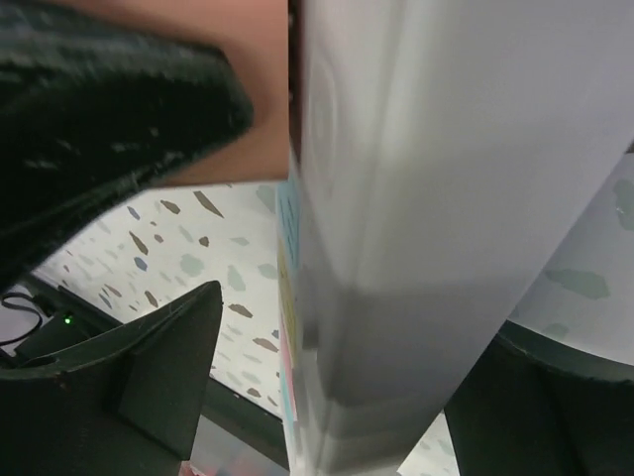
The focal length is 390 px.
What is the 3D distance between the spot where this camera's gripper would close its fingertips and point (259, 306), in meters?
0.088

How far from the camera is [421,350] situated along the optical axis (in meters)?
0.070

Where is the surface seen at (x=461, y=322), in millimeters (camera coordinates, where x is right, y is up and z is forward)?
(23, -13, 65)

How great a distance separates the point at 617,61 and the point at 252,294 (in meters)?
0.203

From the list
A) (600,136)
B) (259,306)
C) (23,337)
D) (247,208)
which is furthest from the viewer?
(23,337)

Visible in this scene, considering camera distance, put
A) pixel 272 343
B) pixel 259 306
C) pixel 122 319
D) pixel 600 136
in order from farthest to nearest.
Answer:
pixel 122 319
pixel 272 343
pixel 259 306
pixel 600 136

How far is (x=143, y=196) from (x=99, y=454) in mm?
171

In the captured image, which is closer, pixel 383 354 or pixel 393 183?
pixel 393 183

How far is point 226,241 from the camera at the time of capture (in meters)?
0.200

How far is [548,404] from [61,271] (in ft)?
1.464

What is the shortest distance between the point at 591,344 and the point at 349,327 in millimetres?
108

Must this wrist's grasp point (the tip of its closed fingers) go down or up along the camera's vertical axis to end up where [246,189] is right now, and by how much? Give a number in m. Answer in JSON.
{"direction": "up", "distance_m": 0.041}

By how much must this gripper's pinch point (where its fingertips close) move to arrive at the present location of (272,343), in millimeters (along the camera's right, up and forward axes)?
(-32, -45, 99)

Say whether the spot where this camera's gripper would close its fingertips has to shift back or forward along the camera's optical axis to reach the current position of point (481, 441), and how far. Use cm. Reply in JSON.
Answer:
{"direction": "back", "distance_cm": 6.1}

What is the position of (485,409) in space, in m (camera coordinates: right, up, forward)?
(0.036, -0.037, 0.087)

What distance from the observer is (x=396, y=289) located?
0.055 meters

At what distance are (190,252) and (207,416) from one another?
28.9cm

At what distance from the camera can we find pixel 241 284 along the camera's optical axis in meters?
0.220

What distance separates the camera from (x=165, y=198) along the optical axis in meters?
0.203

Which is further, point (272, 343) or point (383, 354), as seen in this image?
point (272, 343)

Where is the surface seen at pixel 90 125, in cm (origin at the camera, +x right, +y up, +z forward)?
(-2.8, 1.4, 4.6)

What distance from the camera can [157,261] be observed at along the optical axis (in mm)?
258

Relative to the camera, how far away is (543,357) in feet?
0.280

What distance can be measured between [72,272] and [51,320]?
3.26 inches

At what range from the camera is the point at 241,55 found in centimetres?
5.0

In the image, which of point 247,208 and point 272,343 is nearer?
point 247,208

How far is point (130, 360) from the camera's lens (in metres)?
0.078
